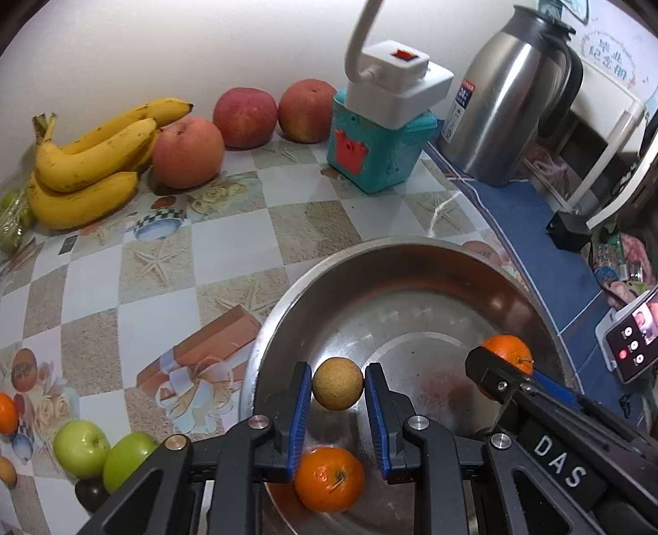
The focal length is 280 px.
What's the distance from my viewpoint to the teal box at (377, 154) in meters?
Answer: 0.223 metres.
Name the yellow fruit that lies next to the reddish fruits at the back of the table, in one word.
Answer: Bananas
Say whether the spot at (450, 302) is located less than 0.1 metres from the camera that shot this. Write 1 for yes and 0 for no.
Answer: 0
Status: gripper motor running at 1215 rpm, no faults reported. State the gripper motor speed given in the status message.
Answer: The gripper motor is running at 1215 rpm.
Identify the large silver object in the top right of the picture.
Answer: A steel kettle or jug
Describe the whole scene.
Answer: A table with a checkered, patterned cover holds a large metal bowl, a bunch of bananas, three reddish peach-like fruits, green fruits and some orange fruits. A black gripper with blue-lined jaws reaches over the bowl, around a small round brown object. A teal container with a white power strip on top and a steel kettle stand toward the back.
